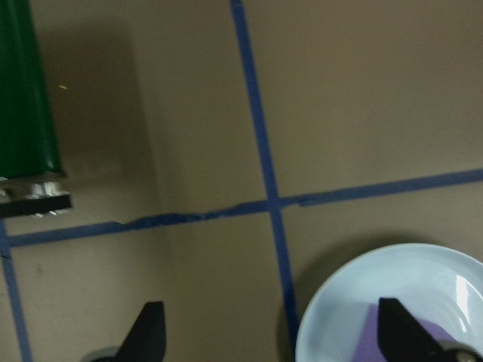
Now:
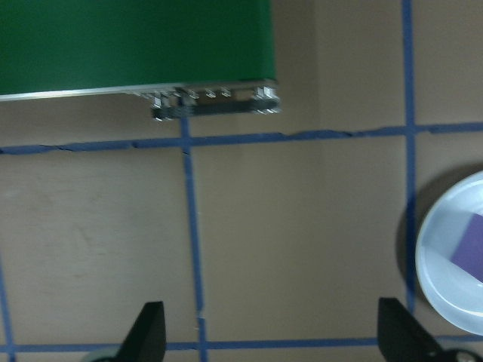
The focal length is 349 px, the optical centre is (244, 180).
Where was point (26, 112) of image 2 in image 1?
out of view
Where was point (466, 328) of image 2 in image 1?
out of view
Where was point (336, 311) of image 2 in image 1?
out of view
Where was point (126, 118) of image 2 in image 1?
out of view
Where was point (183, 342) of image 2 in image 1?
out of view
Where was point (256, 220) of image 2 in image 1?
out of view
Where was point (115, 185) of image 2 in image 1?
out of view
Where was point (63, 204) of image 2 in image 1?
out of view
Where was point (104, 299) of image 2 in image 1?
out of view
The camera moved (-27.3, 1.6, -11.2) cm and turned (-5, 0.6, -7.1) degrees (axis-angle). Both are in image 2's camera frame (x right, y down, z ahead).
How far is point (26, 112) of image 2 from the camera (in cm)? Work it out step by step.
Match in image 1: out of view, so can't triangulate
Depth ≈ 42.0 cm
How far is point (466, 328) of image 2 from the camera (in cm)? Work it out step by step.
Match in image 1: out of view, so can't triangulate
Depth ≈ 42.8 cm
